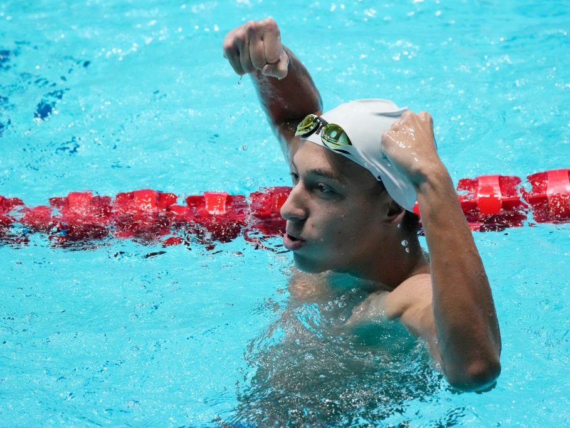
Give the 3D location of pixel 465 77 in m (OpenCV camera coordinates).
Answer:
(1.59, -1.20, 12.46)

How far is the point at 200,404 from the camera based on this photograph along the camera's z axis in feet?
20.8

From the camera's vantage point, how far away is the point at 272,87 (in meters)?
6.39

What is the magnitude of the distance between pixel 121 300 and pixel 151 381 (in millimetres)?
1228

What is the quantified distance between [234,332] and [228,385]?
2.53ft

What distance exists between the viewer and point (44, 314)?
7.59 metres

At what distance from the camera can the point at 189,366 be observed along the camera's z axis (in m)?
6.89

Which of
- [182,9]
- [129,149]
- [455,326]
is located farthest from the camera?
[182,9]

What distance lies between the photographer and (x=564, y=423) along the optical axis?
626cm

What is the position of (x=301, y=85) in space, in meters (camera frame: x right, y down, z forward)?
(0.08, -0.58, 6.40)

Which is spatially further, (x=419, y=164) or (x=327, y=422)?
(x=327, y=422)

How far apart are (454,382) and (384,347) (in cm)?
135

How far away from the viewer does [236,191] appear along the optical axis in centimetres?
1009

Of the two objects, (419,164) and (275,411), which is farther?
(275,411)

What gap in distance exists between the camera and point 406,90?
1223 centimetres

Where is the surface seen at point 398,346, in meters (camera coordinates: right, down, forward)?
(0.43, 0.51, 5.42)

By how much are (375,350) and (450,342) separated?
1561 millimetres

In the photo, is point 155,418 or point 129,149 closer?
point 155,418

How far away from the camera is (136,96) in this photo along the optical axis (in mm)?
12348

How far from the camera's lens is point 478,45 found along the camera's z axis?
13.4 m

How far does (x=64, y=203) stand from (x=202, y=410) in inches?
124

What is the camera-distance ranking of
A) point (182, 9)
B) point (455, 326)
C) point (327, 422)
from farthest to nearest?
point (182, 9) > point (327, 422) > point (455, 326)

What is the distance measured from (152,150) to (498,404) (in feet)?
17.1
